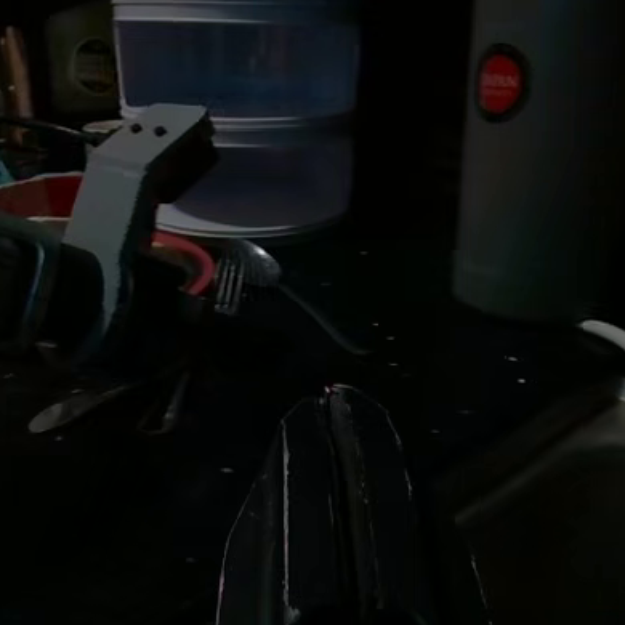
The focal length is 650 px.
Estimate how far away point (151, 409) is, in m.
0.354
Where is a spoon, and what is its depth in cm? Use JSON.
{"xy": [263, 271], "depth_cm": 51.2}
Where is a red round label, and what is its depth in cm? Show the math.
Location: (502, 79)
Edges: (499, 114), (503, 55)
Size in the image = sqrt((503 - 499)^2 + (114 - 55)^2) = 59 px
True size: about 3.5 cm
Depth = focal length * true size / size in the image = 650 * 3.5 / 59 = 38.6 cm
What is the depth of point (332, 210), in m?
0.618
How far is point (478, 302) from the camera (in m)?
0.468
